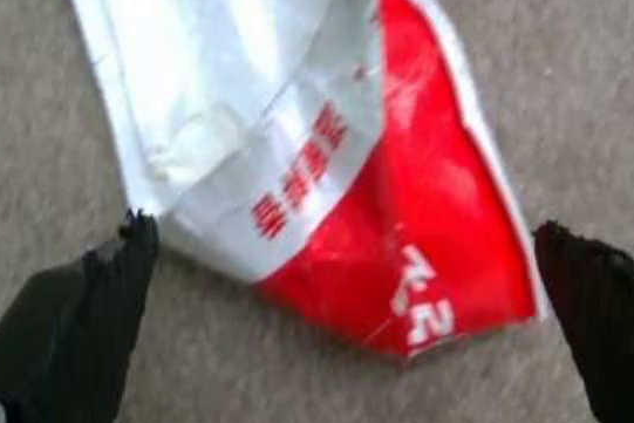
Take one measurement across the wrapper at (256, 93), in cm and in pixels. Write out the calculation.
Physical size ≈ 10.0 cm
Edge pixels: (114, 138), (454, 32)
Apparent size = √((454 − 114)² + (138 − 32)²) = 356 px
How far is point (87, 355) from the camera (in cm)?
9.1
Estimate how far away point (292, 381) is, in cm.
14.4
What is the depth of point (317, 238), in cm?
12.5
